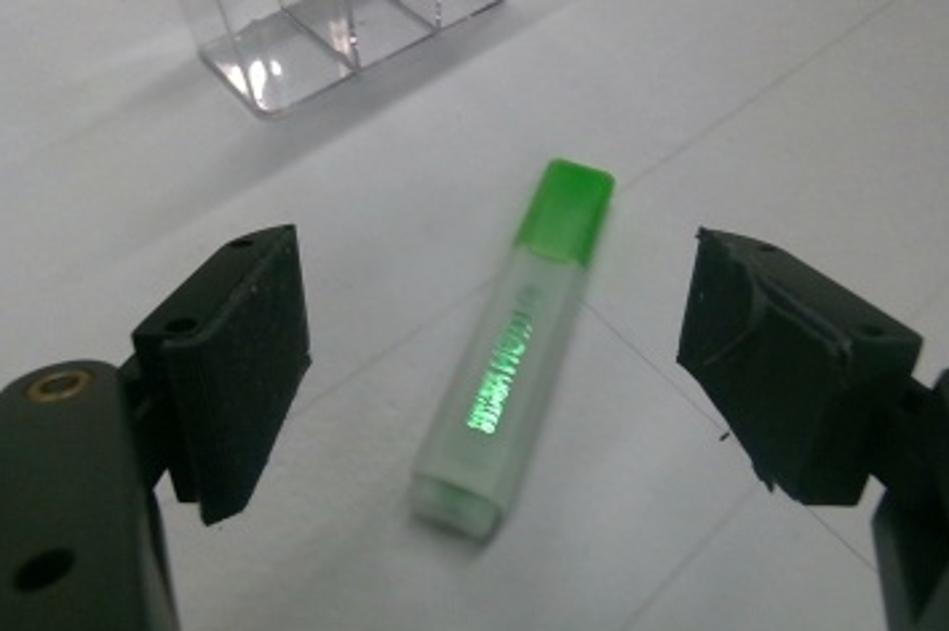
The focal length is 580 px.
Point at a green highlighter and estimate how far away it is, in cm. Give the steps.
Position in the image: (511, 351)
Edge pixels: (474, 332), (559, 363)
Apparent span = sqrt((559 - 474)**2 + (363 - 332)**2) = 90 px
Real span ~ 2.6 cm
Depth = focal length * real span / apparent span = 580 * 2.6 / 90 = 16.8 cm
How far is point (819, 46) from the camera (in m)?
0.25
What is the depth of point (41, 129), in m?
0.21
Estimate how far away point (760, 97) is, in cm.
22.9
